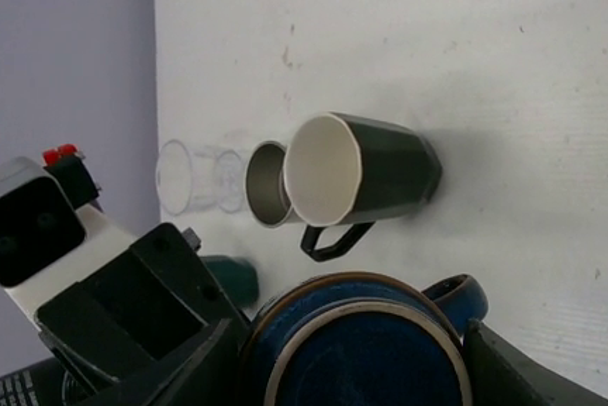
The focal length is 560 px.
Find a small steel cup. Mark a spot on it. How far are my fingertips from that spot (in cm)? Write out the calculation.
Where the fingertips would meet: at (348, 309), depth ≈ 14.9 cm
Small steel cup: at (265, 182), depth ≈ 52.1 cm
Ahead = object depth − fingertip depth = 52.1 − 14.9 = 37.2 cm
Right of the fingertips ≈ -8.1 cm
Down from the fingertips ≈ -7.4 cm
Straight-line distance = √(ahead² + right² + down²) = √(37.2² + (-8.1)² + (-7.4)²) = 38.8 cm
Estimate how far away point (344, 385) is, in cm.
12.8
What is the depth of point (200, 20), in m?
0.71
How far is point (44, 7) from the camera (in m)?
0.73
